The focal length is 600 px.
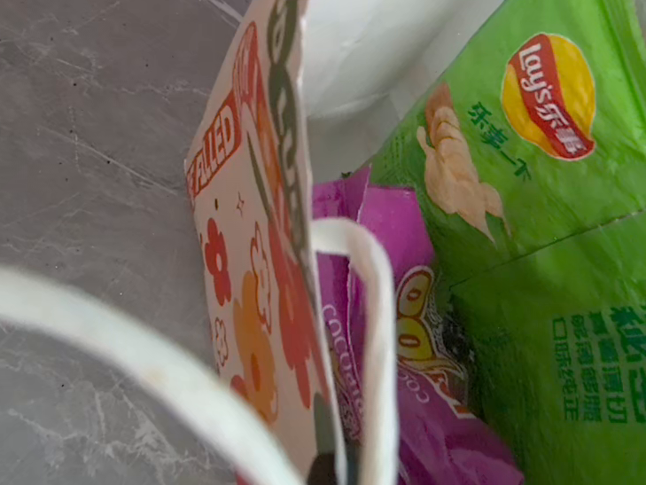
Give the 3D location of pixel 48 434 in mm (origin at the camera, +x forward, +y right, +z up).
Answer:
(325, -138, -87)

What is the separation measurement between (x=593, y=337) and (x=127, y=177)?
10.35 inches

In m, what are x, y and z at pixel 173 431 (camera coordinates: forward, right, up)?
(0.332, -0.077, -0.088)

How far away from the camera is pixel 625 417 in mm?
209

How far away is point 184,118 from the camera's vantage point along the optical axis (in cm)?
36.6

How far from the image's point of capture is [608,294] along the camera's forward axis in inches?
7.78

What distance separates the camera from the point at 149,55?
37.1cm

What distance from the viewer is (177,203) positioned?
35.5cm

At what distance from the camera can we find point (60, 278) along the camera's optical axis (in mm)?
339

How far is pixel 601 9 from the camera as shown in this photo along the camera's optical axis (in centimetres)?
16.0

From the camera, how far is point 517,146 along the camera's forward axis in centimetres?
20.4

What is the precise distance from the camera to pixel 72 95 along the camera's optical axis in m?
0.360

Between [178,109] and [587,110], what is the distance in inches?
10.21

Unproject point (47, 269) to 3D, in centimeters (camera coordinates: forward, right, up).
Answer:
(33.9, -15.1, -1.1)
